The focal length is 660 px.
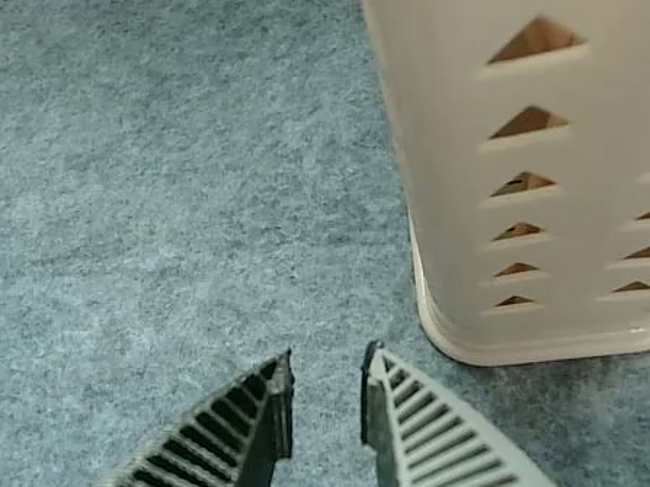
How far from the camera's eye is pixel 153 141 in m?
0.25

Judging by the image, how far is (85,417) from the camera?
199mm

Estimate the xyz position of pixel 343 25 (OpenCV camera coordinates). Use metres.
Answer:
(0.007, -0.085, 0.261)

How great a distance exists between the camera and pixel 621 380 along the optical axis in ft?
0.56

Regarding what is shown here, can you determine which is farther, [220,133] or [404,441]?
[220,133]

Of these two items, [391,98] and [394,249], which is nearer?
[391,98]

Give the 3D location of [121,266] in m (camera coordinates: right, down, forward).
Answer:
(-0.070, 0.008, 0.225)

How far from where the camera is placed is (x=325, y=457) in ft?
0.58

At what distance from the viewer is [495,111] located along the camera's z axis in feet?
0.32

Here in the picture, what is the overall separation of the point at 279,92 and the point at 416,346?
0.12 m

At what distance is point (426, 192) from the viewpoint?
0.392ft

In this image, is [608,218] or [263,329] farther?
[263,329]

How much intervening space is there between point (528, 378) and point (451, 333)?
0.02 meters

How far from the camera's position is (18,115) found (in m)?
0.28

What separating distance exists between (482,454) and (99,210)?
190 mm

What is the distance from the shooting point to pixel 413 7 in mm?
85

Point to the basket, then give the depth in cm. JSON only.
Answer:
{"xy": [557, 146], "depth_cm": 10.5}

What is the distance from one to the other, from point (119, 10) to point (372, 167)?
153 mm
